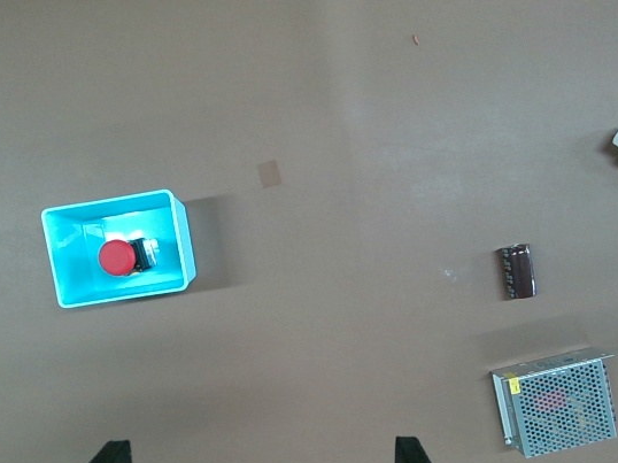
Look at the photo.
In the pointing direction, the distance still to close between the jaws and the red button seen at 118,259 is 12 in.
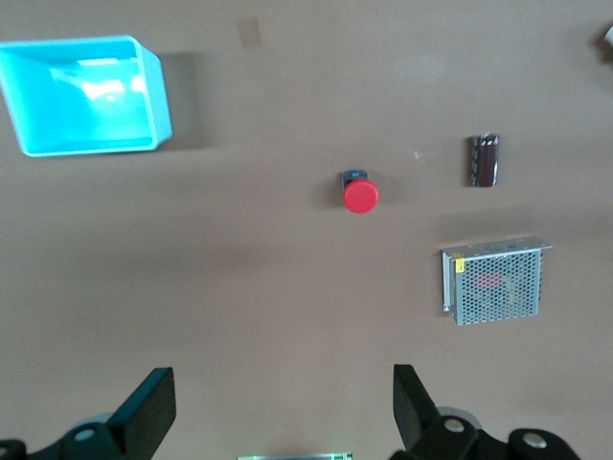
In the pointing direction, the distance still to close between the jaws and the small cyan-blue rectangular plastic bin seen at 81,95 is 12 in.
